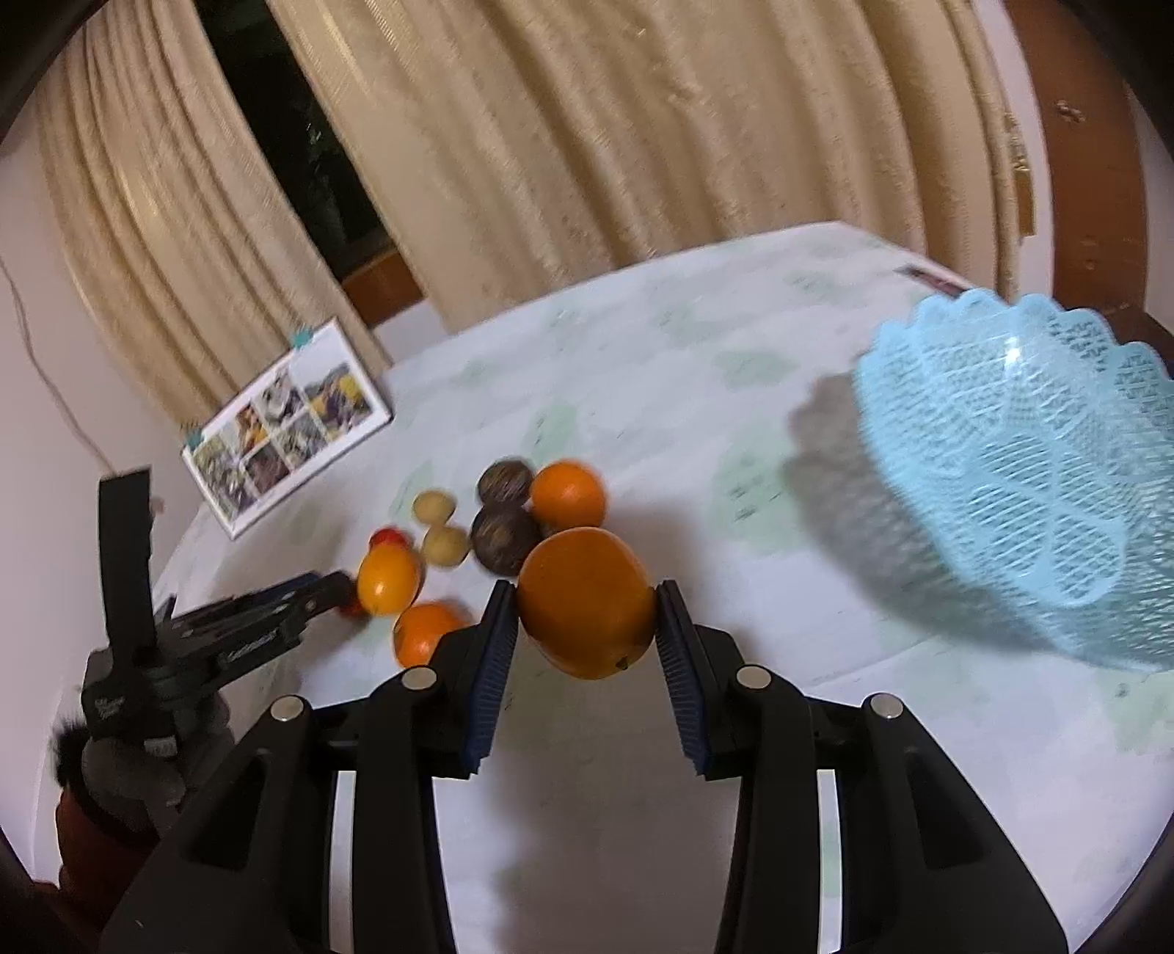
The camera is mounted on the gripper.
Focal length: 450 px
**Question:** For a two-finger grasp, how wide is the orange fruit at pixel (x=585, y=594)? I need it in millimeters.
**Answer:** 34 millimetres

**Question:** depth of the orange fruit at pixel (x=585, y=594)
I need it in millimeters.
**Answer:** 106 millimetres

